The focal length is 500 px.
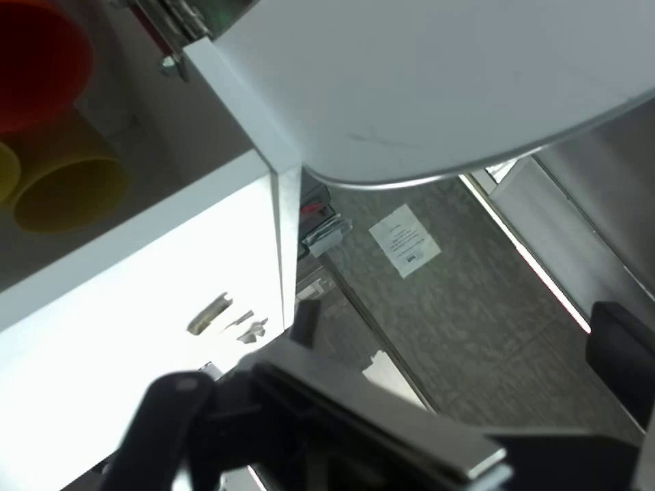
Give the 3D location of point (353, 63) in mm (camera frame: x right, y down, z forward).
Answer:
(7, -51, 140)

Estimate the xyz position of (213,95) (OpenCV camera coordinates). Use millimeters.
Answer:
(-35, -47, 158)

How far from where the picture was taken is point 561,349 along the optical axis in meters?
2.230

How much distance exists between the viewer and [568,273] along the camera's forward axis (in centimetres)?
287.9

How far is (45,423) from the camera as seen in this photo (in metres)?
0.221

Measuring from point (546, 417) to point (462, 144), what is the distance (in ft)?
7.875

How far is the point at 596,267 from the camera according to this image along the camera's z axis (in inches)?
103.66

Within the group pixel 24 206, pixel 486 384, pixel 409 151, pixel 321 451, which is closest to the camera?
pixel 321 451

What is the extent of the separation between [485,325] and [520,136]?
2.275 m

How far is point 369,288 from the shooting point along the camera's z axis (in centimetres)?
230.8

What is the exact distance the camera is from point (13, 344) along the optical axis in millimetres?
139

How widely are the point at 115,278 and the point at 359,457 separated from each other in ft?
0.298

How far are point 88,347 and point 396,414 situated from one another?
0.430ft

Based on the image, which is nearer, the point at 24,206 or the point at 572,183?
the point at 24,206

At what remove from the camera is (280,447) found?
0.363 ft

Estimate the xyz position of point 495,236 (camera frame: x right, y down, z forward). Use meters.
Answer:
(0.806, -0.044, 2.343)

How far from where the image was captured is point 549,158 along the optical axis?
256.6cm

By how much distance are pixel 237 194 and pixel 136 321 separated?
0.071 m

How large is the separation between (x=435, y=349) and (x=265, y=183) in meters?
2.207

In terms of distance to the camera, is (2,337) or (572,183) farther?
(572,183)

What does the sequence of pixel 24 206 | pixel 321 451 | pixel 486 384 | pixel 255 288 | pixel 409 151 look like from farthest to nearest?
pixel 486 384 → pixel 24 206 → pixel 255 288 → pixel 409 151 → pixel 321 451

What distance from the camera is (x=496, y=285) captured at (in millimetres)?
2295

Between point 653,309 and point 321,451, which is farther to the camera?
point 653,309
